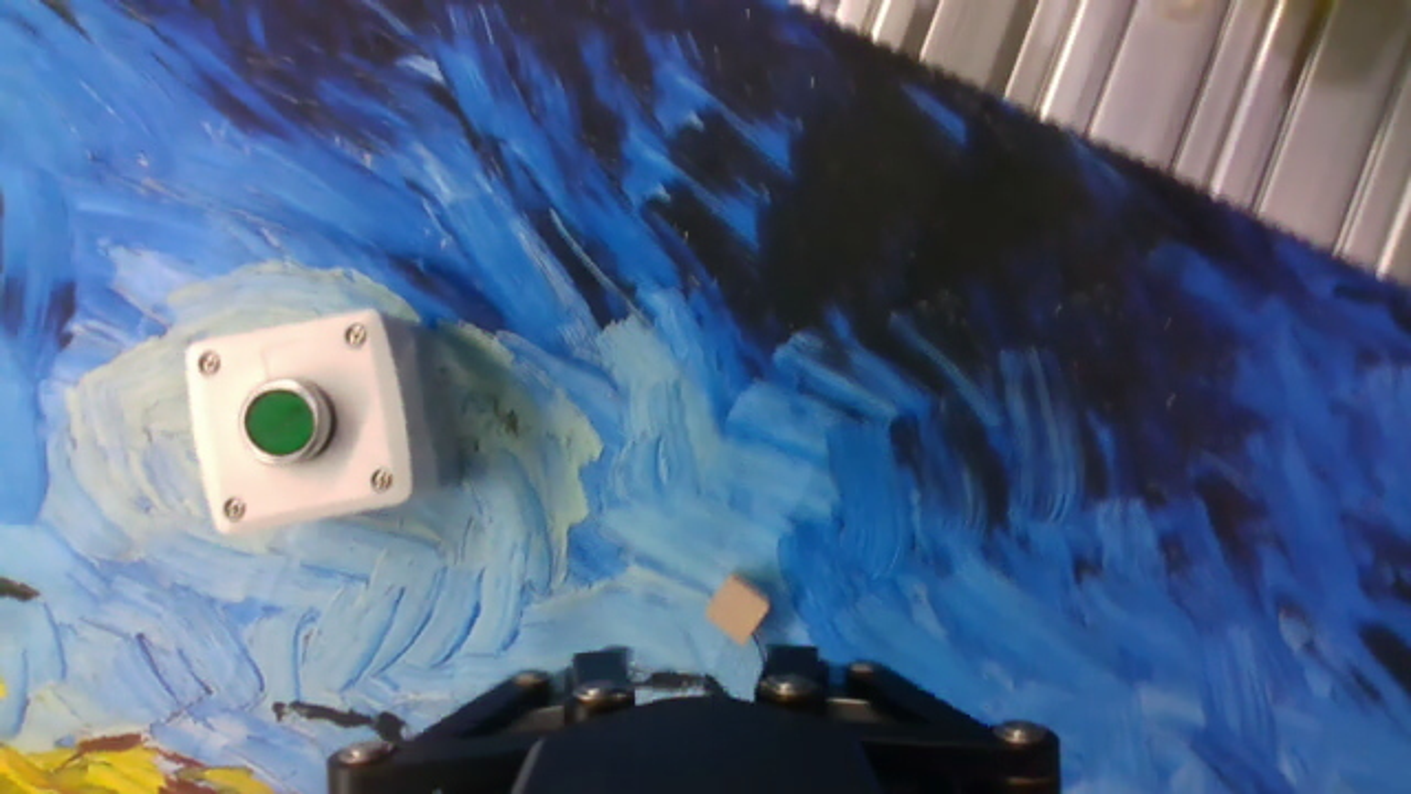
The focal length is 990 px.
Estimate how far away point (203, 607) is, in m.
0.411
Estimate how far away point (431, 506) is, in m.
0.411
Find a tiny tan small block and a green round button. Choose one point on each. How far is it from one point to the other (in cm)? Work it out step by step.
Tiny tan small block: pixel (737, 609), depth ≈ 39.5 cm
Green round button: pixel (281, 411), depth ≈ 33.1 cm
Gap across the image ≈ 17.2 cm
Depth gap = 39.5 - 33.1 = 6.4 cm
Total distance = √(gap across the image² + depth gap²) = √(17.2² + 6.4²) = 18.4 cm
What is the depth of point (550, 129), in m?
0.415
